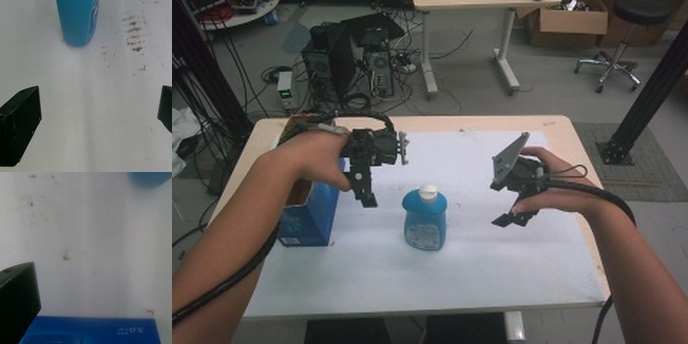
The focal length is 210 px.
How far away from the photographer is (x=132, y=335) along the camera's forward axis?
24.4 cm

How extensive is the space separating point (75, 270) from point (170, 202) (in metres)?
0.145

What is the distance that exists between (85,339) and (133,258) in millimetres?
114

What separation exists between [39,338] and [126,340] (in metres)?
0.101

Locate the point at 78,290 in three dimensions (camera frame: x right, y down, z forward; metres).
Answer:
(-0.009, 0.044, 0.284)

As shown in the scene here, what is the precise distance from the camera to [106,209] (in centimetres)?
25.0

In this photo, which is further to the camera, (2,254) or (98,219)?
(2,254)

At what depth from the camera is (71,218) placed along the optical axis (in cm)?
26.0

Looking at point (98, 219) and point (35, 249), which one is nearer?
point (98, 219)

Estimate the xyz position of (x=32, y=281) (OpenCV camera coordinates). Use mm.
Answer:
(-24, 10, 99)

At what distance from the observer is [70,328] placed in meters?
0.271

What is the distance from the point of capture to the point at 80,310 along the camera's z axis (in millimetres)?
292

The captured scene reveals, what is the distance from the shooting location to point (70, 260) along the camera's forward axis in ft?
0.902

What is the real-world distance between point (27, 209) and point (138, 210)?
0.440 feet

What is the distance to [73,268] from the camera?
277 millimetres

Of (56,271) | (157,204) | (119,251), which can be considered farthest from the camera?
(56,271)

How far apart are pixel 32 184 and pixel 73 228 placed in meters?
0.068

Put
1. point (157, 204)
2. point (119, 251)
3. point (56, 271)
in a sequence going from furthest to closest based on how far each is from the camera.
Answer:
point (56, 271) > point (119, 251) > point (157, 204)

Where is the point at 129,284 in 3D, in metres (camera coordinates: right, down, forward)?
(0.057, 0.035, 0.270)

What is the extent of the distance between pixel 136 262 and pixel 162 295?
5.8 cm

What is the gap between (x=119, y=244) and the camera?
0.847 ft

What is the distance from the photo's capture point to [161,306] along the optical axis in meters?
0.271
